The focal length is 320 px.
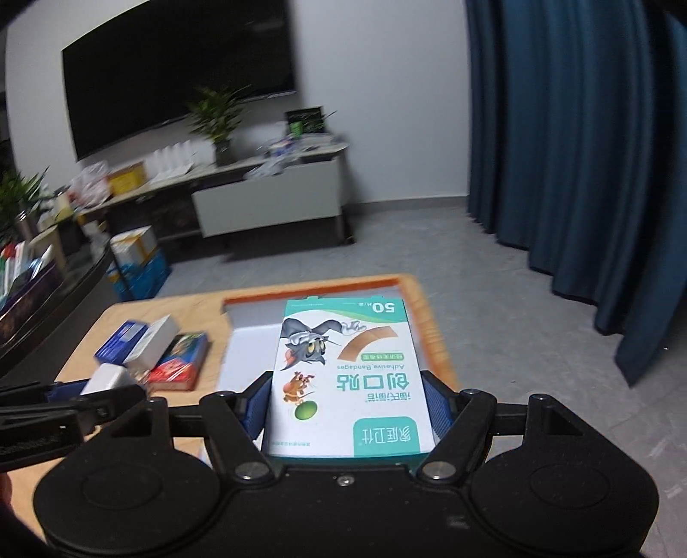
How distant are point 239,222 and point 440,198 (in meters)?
1.160

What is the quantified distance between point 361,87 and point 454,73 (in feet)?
1.688

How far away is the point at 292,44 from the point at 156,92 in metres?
0.754

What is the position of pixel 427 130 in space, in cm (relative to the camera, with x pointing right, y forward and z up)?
(45.2, 152.6, 93.1)

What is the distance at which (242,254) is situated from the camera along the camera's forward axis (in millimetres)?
1527

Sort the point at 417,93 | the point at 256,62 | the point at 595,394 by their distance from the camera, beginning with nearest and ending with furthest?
the point at 595,394, the point at 256,62, the point at 417,93

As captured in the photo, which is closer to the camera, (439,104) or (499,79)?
(499,79)

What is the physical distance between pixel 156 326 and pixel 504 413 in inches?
16.07

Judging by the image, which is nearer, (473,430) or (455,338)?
(473,430)

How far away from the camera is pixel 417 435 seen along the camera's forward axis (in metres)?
0.109

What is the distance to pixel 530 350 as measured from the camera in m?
0.856

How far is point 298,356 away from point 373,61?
1.710m

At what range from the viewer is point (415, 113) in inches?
57.82

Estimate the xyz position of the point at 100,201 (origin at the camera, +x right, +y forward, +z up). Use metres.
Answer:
(-1.293, 1.264, 0.529)

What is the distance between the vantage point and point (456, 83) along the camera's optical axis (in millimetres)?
1347

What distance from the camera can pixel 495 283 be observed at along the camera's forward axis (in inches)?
45.30

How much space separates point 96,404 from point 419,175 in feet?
6.032

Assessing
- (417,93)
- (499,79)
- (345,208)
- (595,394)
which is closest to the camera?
(595,394)

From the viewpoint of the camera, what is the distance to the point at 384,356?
140 mm

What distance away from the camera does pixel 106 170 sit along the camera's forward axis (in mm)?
1297

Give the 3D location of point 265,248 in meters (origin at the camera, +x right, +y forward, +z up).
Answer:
(-0.392, 1.550, 0.261)

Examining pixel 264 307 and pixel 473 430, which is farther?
pixel 264 307

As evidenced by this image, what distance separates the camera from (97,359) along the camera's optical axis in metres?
0.347
